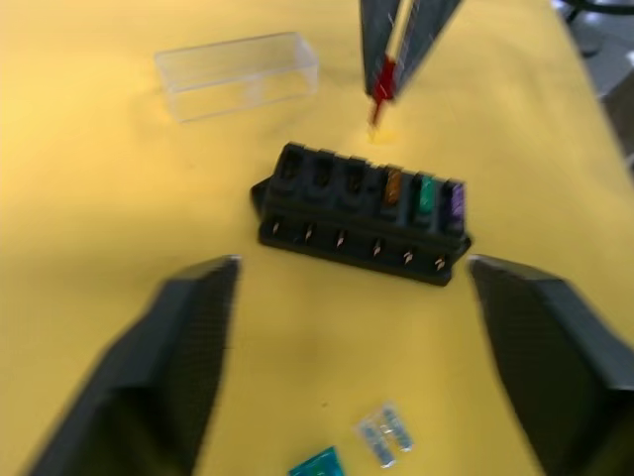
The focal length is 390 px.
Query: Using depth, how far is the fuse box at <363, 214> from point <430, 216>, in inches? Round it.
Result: 1
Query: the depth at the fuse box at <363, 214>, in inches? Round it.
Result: 7
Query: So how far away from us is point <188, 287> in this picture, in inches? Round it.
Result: 3
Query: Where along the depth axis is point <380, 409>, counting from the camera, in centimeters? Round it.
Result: 15
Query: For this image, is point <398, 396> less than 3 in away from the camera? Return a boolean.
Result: False
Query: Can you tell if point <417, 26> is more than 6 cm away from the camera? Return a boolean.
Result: True
